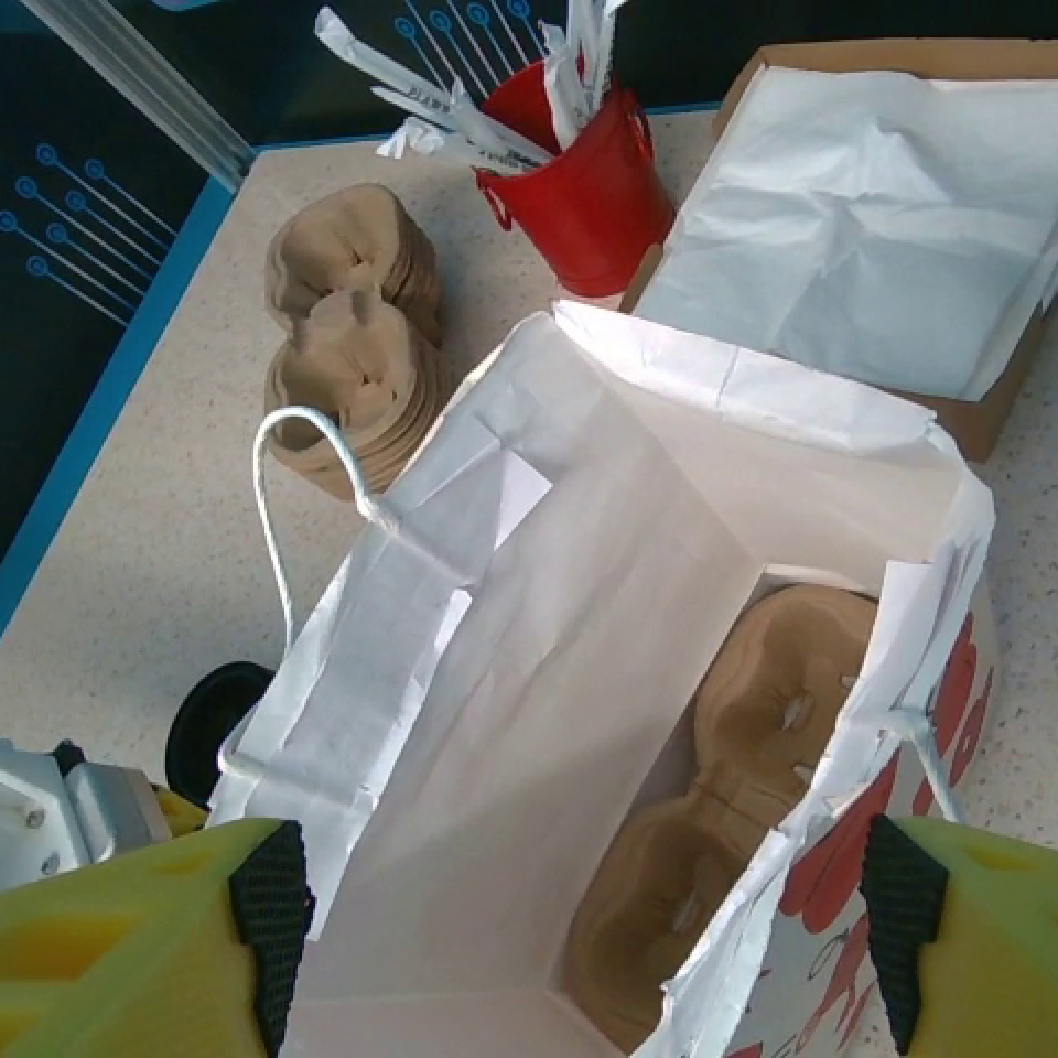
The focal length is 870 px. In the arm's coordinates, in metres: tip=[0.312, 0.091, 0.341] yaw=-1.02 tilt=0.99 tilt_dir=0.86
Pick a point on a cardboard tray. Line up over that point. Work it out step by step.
Cardboard tray: pixel (743, 816)
Where the gripper would land: (798, 908)
Error right in the image: about -0.056 m
Error up in the image: about 0.046 m
Image right, in the arm's axes = (cos(yaw), sin(yaw)) = (cos(-1.02), sin(-1.02)) = (0.523, -0.852)
Image up, in the arm's axes = (-sin(yaw), cos(yaw)) = (0.852, 0.523)
Move = error right * image right + error up * image up = -0.056 * (0.523, -0.852) + 0.046 * (0.852, 0.523) = (0.010, 0.072) m
New position = tip + move = (0.312, 0.091) + (0.010, 0.072) = (0.322, 0.163) m
Length of the move = sqrt(0.010^2 + 0.072^2) = 0.073 m
Lined up before the move (within 0.02 m)? 0.073 >= 0.02, so no
